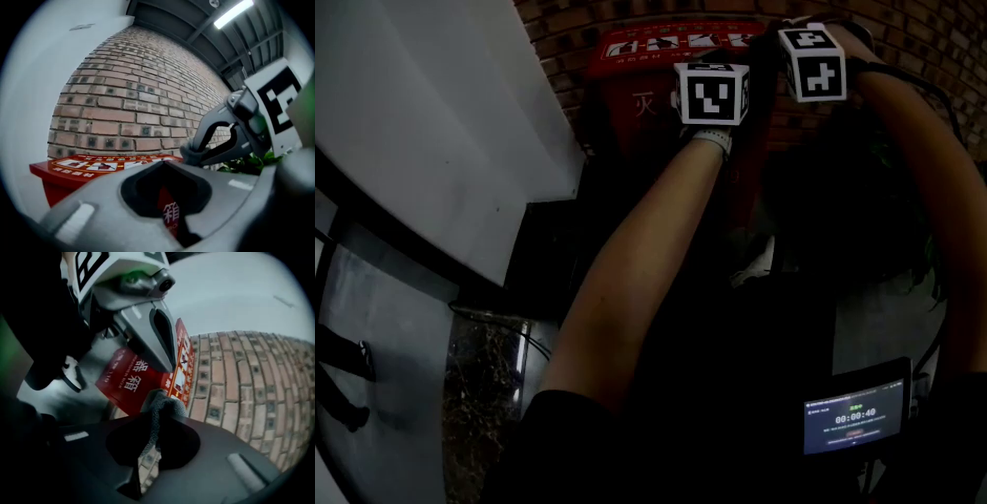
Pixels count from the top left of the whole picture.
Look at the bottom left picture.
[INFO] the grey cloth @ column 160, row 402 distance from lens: 10.3cm.
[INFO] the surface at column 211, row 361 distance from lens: 30.5cm.
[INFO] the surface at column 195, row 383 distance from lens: 30.6cm.
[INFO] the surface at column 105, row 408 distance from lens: 54.2cm.
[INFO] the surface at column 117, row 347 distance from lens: 62.8cm.
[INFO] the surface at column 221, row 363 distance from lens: 27.3cm.
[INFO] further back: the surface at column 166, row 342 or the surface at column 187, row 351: The surface at column 187, row 351.
